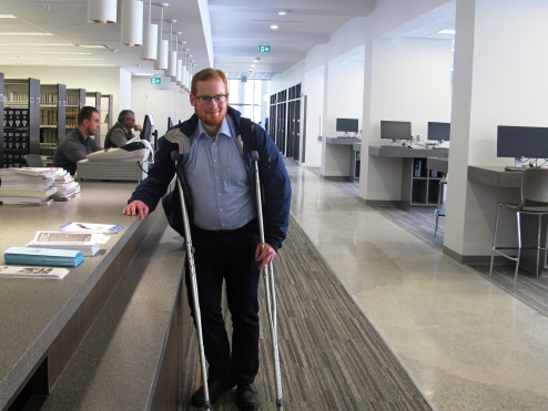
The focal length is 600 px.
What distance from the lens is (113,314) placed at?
2.48 metres

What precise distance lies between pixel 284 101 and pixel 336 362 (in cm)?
2049

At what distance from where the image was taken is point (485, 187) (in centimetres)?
656

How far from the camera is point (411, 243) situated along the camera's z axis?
7601 mm

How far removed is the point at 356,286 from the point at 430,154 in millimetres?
5037

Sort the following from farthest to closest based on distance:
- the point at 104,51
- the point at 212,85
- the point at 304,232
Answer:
1. the point at 104,51
2. the point at 304,232
3. the point at 212,85

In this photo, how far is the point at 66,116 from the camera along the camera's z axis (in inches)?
463

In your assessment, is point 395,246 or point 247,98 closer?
point 395,246

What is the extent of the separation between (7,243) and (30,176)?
1.20m

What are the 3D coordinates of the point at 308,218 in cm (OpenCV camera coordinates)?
(52, 20, 907)

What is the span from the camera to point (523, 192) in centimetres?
573

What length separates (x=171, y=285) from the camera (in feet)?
9.44

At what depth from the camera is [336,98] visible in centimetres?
1458

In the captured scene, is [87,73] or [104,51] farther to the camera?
[87,73]

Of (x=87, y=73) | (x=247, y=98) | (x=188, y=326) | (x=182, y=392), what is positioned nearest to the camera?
(x=182, y=392)

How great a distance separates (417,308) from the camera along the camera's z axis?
16.3 feet

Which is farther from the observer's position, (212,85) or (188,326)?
(188,326)

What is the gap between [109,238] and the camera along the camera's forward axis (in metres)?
2.42

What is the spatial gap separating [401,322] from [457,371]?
860 millimetres

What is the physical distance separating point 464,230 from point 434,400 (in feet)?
11.7

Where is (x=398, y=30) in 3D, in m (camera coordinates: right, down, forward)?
(1.94, -2.73, 9.39)

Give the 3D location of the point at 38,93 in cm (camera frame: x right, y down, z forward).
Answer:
(-391, -186, 961)

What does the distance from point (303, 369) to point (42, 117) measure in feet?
29.0
